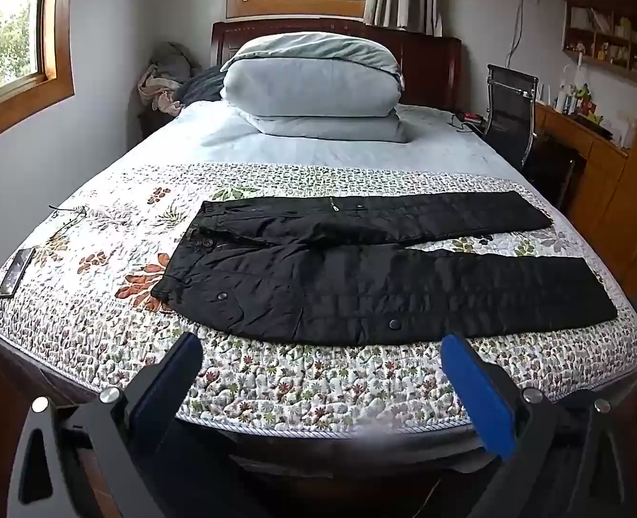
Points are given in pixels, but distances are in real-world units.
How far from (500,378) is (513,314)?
18.41 inches

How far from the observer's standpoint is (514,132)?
127.6 cm

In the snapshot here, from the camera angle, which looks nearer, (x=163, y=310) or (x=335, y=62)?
(x=163, y=310)

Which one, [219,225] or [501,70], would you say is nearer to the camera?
[219,225]

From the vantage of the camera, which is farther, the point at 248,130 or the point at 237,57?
the point at 248,130

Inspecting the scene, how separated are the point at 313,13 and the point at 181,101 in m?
1.121

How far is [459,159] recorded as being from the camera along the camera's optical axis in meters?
1.044

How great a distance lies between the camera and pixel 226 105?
48.13 inches

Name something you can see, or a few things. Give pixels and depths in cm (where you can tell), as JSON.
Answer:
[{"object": "phone", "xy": [15, 273]}, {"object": "floral quilt", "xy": [273, 380], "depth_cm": 37.2}, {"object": "black office chair", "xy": [510, 109], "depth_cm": 123.4}]

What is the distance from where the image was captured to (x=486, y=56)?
1.621m

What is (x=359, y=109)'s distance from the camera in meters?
1.045

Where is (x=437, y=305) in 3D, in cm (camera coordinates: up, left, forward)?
(-8.0, -20.2, 46.6)

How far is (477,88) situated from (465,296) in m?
2.201

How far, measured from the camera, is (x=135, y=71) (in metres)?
1.461

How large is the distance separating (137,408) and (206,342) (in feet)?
1.181

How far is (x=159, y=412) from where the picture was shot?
0.077 meters

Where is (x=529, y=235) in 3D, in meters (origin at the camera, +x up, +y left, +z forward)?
(0.062, -0.571, 0.641)

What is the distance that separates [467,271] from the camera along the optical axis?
1.738 ft
